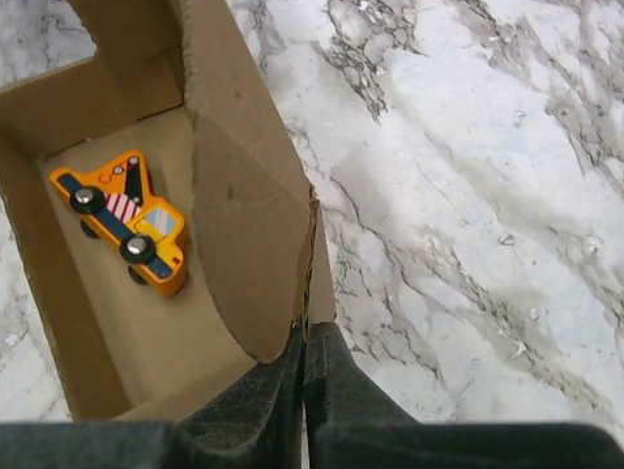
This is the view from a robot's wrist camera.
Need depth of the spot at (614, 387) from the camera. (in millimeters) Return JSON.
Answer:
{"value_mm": 235}
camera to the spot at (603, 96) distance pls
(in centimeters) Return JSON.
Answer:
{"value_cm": 30.3}
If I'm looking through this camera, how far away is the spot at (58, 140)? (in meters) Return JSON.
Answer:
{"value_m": 0.289}
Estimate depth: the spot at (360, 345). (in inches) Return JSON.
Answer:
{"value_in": 10.0}
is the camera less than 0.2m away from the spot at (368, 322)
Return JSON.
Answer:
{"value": false}
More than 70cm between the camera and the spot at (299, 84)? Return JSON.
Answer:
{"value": false}
